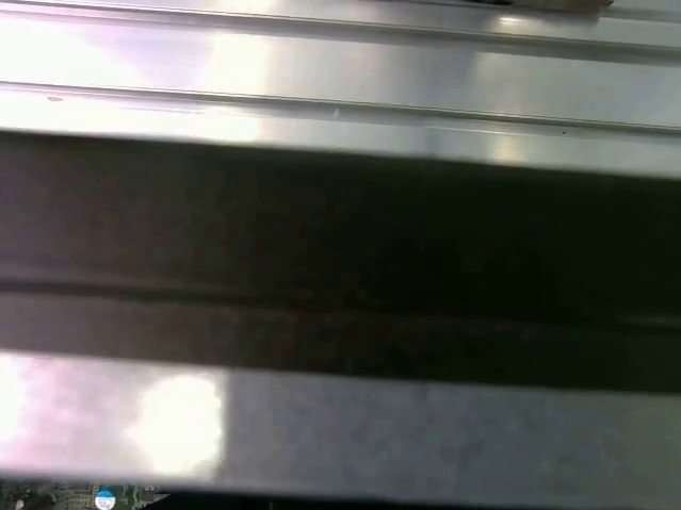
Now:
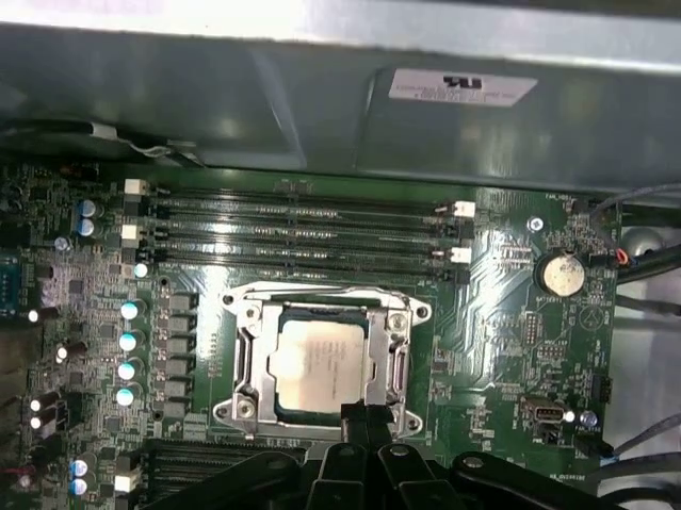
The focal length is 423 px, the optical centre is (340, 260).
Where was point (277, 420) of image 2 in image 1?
out of view
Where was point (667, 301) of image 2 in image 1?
out of view
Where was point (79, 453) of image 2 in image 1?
out of view
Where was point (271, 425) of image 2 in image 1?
out of view
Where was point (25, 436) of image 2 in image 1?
out of view
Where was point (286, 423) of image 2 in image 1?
out of view
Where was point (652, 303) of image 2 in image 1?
out of view
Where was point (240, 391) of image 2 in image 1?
out of view
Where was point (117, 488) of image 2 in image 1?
out of view
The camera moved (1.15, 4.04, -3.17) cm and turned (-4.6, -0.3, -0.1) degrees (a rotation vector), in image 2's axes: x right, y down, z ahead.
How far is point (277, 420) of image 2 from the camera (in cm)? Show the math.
In image 1: out of view, so can't triangulate
Depth by eye ~ 20.4 cm
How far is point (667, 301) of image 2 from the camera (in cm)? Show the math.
In image 1: out of view, so can't triangulate
Depth by eye ~ 22.7 cm
